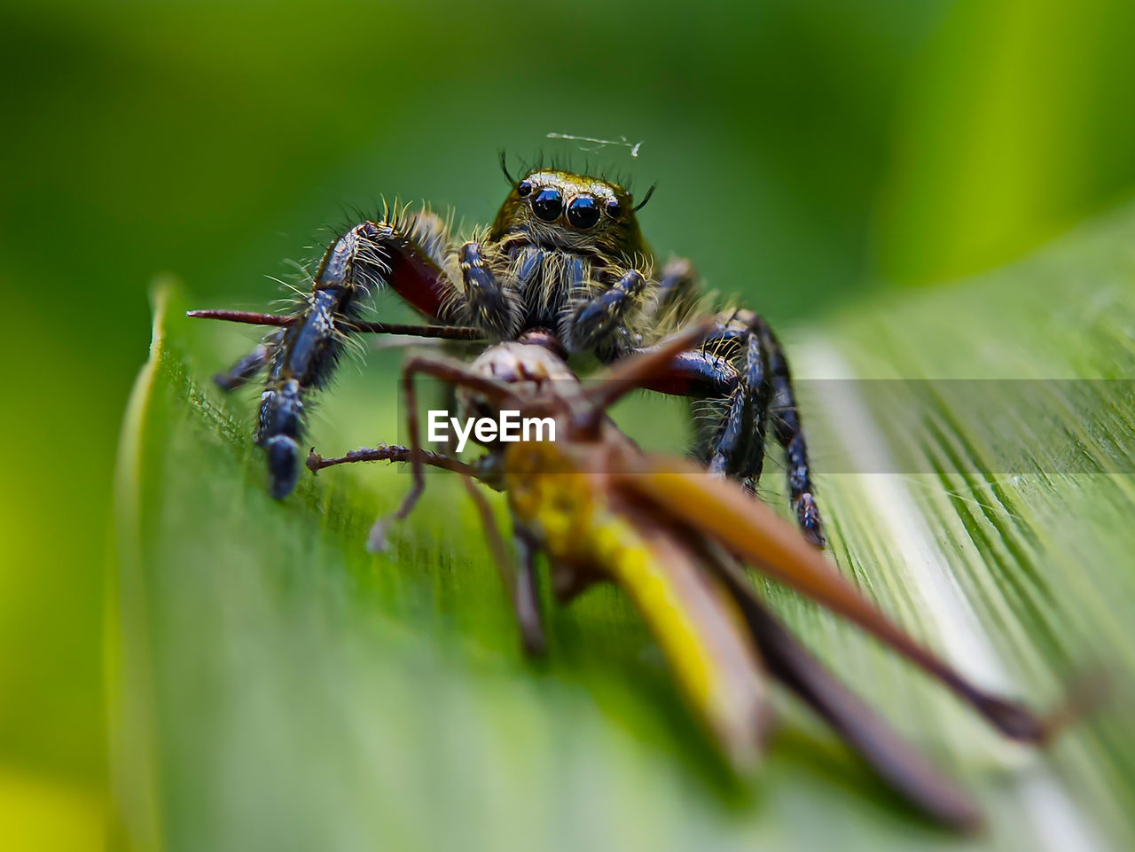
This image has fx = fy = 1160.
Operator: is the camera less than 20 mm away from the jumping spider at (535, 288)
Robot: No
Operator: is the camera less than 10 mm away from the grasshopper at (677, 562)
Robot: No
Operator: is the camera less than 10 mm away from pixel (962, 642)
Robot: No
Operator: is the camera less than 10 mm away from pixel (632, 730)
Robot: No
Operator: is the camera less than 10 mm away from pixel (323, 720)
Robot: No
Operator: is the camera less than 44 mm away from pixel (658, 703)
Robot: Yes
